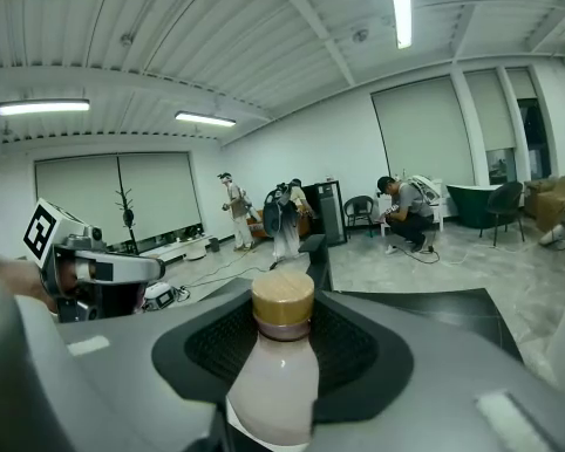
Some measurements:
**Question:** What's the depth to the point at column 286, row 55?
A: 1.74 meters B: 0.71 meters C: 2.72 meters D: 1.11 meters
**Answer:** A

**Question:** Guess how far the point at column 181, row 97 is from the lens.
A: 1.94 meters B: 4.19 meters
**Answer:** A

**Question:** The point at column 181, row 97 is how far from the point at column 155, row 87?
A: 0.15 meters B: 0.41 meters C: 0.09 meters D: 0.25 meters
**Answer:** B

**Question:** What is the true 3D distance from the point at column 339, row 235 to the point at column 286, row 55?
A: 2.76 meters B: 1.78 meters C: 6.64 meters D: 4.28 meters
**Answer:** A

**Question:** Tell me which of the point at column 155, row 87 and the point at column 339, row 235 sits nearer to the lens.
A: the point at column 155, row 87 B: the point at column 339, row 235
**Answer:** A

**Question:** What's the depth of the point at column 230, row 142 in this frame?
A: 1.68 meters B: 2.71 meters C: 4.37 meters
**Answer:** C

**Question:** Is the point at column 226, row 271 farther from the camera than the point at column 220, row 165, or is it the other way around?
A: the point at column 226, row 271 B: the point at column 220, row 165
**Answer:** B

